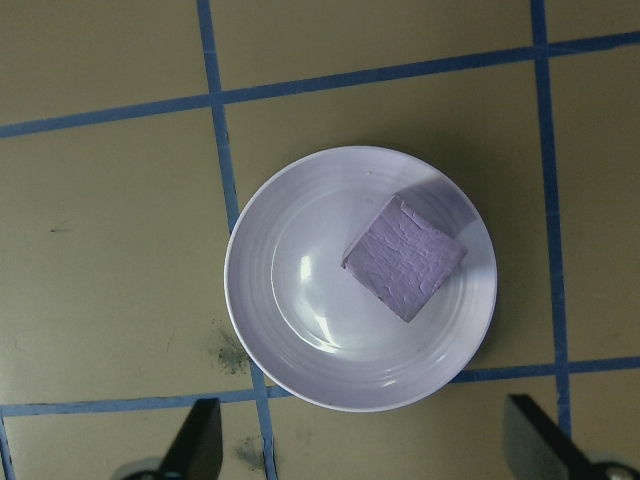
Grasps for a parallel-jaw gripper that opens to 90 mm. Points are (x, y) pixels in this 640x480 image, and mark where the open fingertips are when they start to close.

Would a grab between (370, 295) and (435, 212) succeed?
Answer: Yes

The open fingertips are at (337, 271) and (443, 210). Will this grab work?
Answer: Yes

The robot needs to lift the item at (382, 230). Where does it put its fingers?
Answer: [[351, 216], [445, 287]]

